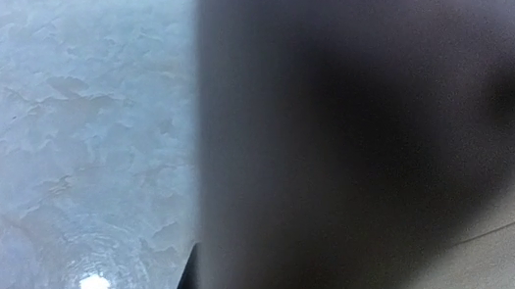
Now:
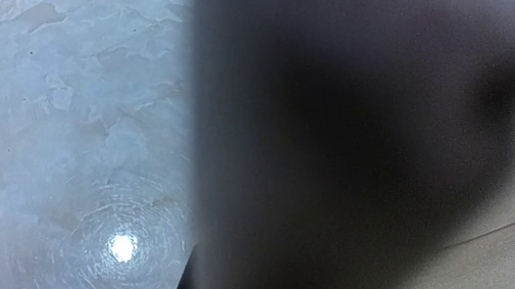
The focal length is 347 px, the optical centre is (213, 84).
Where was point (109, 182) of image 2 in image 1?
out of view
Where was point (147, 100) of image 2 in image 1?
[32, 204]
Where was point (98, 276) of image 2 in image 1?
out of view
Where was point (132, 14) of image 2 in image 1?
[12, 96]
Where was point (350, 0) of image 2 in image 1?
[264, 37]
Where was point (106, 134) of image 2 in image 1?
out of view
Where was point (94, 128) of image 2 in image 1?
out of view
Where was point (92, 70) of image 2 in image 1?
out of view
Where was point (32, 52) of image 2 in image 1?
out of view
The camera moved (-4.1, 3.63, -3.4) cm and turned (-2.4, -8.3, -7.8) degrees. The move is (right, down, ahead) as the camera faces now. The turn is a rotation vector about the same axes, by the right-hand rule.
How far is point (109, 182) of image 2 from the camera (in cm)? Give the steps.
In image 1: out of view, so can't triangulate
Depth by eye ≈ 18.1 cm
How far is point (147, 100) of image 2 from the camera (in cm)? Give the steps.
In image 1: (32, 204)
Lens distortion: too large to triangulate
Depth by eye ≈ 21.5 cm
